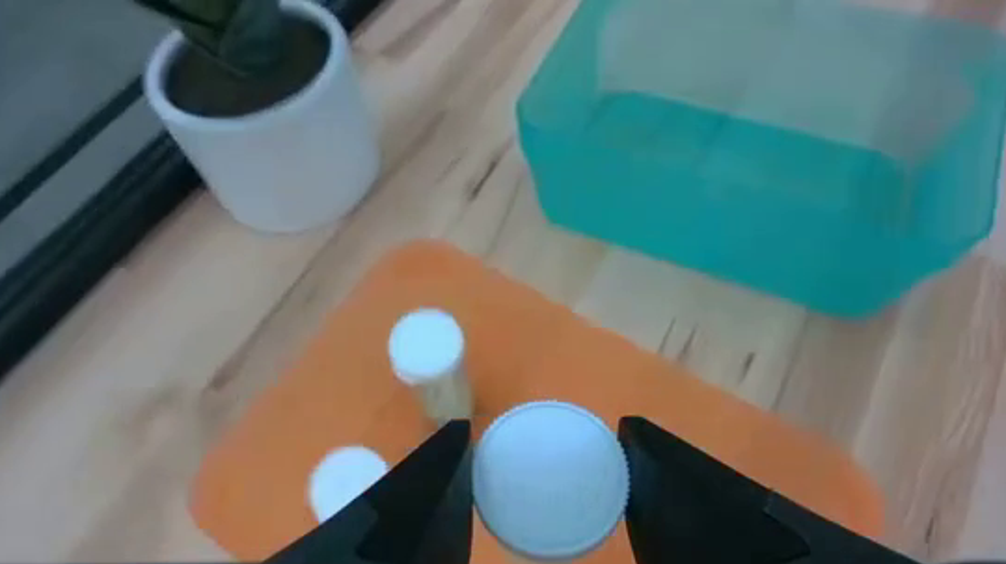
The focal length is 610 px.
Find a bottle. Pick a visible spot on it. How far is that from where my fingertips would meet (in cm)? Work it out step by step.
Where the fingertips would meet: pixel (544, 447), depth ~ 11.0 cm
Bottle: pixel (427, 343), depth ~ 21.3 cm
Forward = object depth - fingertip depth = 21.3 - 11.0 = 10.3 cm
Right of the fingertips ~ -3.1 cm
Down from the fingertips ~ -1.8 cm
Total distance = sqrt(forward**2 + right**2 + down**2) = sqrt(10.3**2 + (-3.1)**2 + (-1.8)**2) = 10.9 cm
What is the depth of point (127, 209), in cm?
32.0
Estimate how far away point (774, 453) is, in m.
0.248
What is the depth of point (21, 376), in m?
0.298
